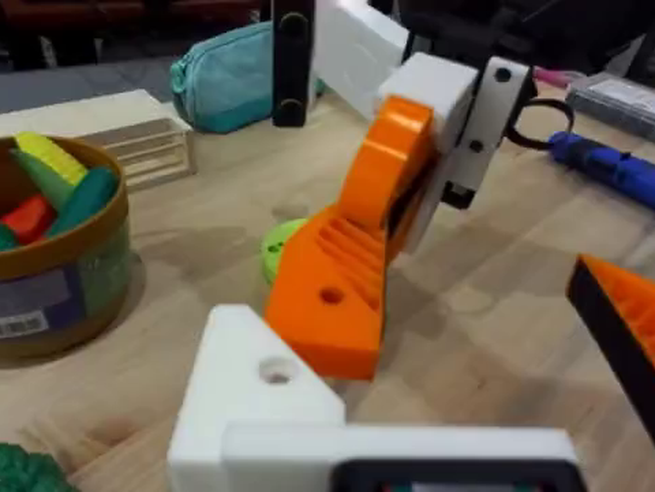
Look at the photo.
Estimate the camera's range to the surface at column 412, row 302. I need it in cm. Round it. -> It's 41 cm away.
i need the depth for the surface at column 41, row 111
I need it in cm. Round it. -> Around 49 cm.
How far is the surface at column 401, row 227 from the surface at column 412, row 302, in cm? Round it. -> Best guess: 18 cm.
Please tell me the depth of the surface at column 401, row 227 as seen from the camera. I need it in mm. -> The depth is 238 mm.
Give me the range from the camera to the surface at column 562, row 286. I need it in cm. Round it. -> 44 cm from the camera.
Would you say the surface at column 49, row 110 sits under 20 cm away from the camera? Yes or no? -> no
